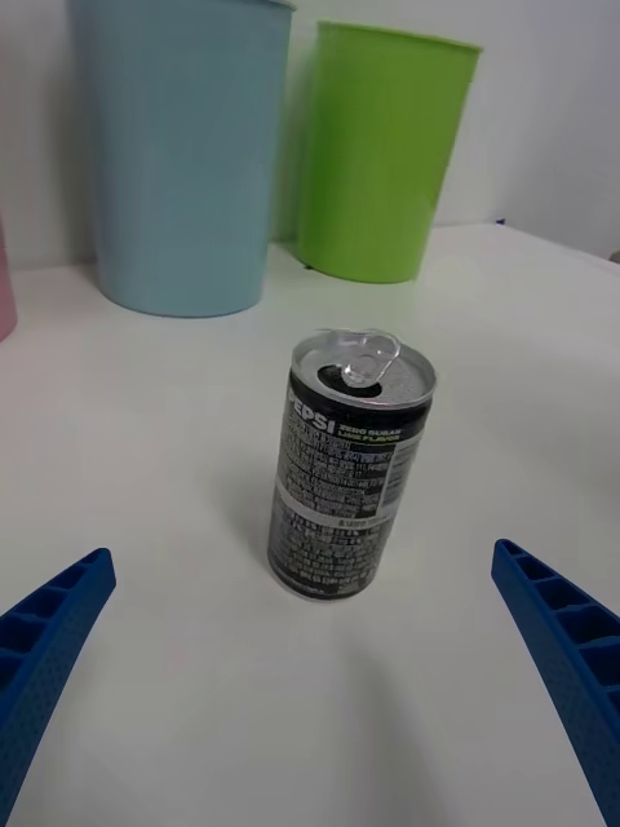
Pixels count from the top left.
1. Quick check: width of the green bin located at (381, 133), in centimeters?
Approximately 14.2 centimeters.
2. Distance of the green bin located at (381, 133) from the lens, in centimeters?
Approximately 47.4 centimeters.
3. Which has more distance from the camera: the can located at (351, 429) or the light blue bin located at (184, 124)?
The light blue bin.
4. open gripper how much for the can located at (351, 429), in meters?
Approximately 0.047 meters.
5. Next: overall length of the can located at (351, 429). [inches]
Approximately 4.4 inches.
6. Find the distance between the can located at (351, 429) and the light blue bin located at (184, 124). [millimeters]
Approximately 289 millimeters.
